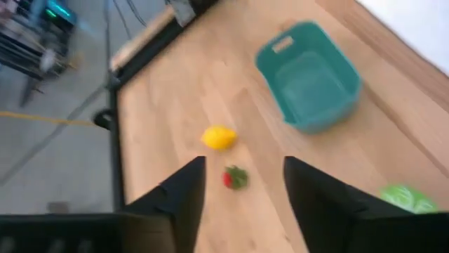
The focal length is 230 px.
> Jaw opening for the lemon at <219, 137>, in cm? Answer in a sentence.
A grasp on the lemon at <219, 137> requires a jaw opening of about 5.1 centimeters.
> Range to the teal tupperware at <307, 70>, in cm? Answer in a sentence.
The estimated depth of the teal tupperware at <307, 70> from the camera is 36.2 centimeters.
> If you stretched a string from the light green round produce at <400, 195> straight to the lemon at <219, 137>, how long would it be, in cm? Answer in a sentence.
The vector from the light green round produce at <400, 195> to the lemon at <219, 137> has a length of 24.4 centimeters.
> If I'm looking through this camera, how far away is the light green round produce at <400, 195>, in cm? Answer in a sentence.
The camera sees the light green round produce at <400, 195> at a depth of 21.9 centimeters.
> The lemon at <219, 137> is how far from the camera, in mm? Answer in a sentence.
From the lens, the lemon at <219, 137> is about 375 millimeters away.
